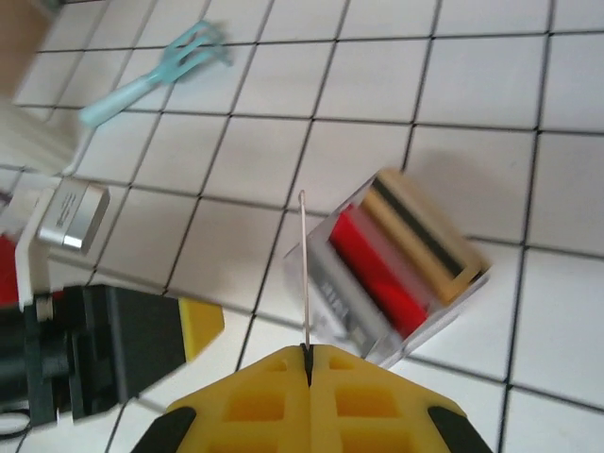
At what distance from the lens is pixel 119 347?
18.5cm

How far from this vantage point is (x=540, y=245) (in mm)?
274

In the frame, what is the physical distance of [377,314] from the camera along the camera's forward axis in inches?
9.39

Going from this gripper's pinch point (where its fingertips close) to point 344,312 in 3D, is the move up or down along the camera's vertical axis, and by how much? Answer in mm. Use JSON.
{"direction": "down", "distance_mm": 24}

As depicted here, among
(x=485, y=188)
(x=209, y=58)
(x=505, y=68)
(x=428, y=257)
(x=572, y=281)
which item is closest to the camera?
(x=428, y=257)

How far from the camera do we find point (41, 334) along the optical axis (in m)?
0.180

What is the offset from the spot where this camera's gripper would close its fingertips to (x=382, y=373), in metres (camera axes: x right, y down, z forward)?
(0.014, -0.006, -0.019)

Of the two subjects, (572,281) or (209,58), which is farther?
(209,58)

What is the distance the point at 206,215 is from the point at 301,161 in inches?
4.35

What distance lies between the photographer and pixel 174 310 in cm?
20.1

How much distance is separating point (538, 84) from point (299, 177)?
0.726ft

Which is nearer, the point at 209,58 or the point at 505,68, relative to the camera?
the point at 505,68

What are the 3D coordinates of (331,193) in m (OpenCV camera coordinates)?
(0.028, -0.033, 0.342)

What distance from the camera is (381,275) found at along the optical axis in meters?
0.244

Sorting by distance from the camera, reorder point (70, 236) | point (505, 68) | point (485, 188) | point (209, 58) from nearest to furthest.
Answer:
point (70, 236)
point (485, 188)
point (505, 68)
point (209, 58)

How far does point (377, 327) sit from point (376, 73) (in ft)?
0.851

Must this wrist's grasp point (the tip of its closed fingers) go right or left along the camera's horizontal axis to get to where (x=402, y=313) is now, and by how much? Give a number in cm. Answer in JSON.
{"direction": "right", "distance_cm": 6.2}

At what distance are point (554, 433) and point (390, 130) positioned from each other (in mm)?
259

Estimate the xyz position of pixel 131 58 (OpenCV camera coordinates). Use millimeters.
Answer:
(-233, -235, 507)

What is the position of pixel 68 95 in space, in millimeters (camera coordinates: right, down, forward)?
(-332, -192, 525)

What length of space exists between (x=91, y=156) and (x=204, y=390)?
0.483 m

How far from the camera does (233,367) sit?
31.7 cm

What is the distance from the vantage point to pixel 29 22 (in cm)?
61.5

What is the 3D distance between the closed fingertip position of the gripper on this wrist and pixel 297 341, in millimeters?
221

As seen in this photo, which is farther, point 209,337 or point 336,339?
point 336,339

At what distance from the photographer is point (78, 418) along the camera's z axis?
0.176 meters

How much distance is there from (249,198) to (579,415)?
0.303m
